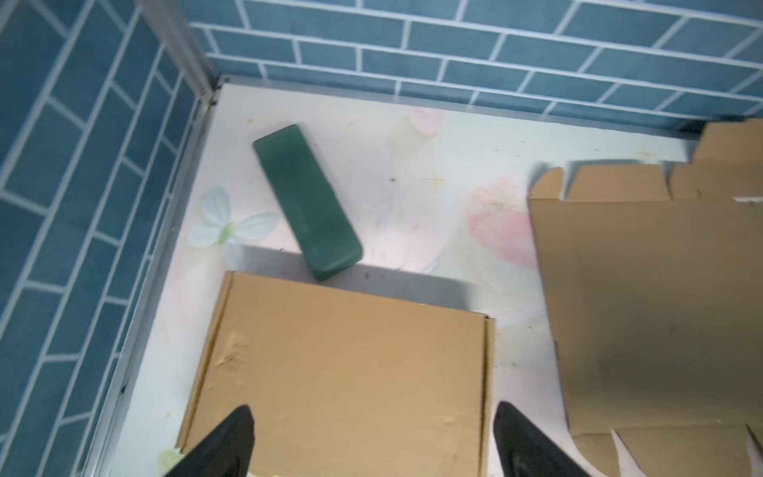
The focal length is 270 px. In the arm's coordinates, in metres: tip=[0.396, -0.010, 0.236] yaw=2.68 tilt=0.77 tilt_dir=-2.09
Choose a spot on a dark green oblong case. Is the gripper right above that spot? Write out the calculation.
Dark green oblong case: pixel (307, 202)
Where the gripper would land: (357, 373)
Error right in the image ≈ -0.065 m
Error up in the image ≈ 0.187 m
Image right, in the arm's axes = (cos(yaw), sin(yaw)) = (cos(2.68), sin(2.68)) = (-0.895, 0.445)
Image up, in the arm's axes = (-sin(yaw), cos(yaw)) = (-0.445, -0.895)
Move = error right · image right + error up · image up = -0.065 · (-0.895, 0.445) + 0.187 · (-0.445, -0.895) = (-0.025, -0.196) m
Target = tip + move = (0.396, -0.010) + (-0.025, -0.196) = (0.371, -0.206) m
Distance to move = √((-0.025)² + (-0.196)²) = 0.198 m
Lined up (within 0.02 m)? 0.198 ≥ 0.02, so no
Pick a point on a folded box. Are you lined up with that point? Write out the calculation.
Folded box: pixel (343, 372)
Where the gripper would land: (357, 373)
Error right in the image ≈ -0.015 m
Error up in the image ≈ 0.000 m
Image right, in the arm's axes = (cos(yaw), sin(yaw)) = (cos(2.68), sin(2.68)) = (-0.895, 0.445)
Image up, in the arm's axes = (-sin(yaw), cos(yaw)) = (-0.445, -0.895)
Move = error right · image right + error up · image up = -0.015 · (-0.895, 0.445) + 0.000 · (-0.445, -0.895) = (0.013, -0.007) m
Target = tip + move = (0.396, -0.010) + (0.013, -0.007) = (0.409, -0.017) m
Distance to move = √(0.013² + (-0.007)²) = 0.015 m
Lined up (within 0.02 m)? 0.015 < 0.02, so yes
